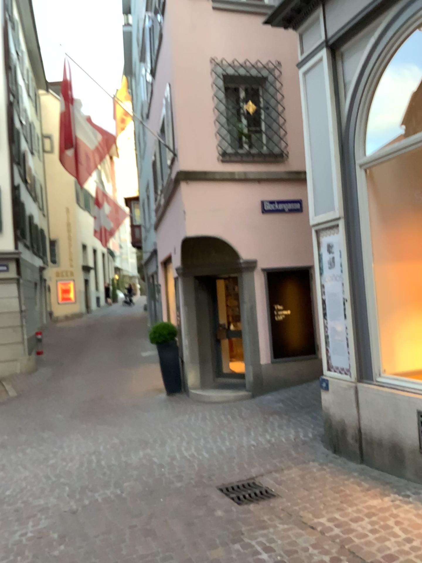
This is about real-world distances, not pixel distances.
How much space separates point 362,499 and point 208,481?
4.59 ft

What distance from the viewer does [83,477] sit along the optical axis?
189 inches

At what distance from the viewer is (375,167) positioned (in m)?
4.62

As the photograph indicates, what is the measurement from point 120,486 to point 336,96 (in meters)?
4.42

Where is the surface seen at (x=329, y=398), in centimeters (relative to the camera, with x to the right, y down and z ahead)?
(121, 124, 475)

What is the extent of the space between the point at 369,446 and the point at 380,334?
3.41 feet

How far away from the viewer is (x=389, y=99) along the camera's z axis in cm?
447

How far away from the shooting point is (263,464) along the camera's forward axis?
475 centimetres

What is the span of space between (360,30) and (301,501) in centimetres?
418

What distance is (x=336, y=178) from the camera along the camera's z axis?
4812mm

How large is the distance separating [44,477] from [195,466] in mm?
1606

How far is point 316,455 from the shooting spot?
4855 millimetres

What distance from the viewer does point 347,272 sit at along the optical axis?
4621 millimetres

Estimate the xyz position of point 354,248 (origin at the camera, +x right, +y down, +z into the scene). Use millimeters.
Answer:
(1394, -260, 4570)

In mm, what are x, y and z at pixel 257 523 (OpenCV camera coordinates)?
(345, 1815, 3451)

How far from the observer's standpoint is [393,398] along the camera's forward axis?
13.4 ft

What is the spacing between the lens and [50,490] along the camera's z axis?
4.57 m
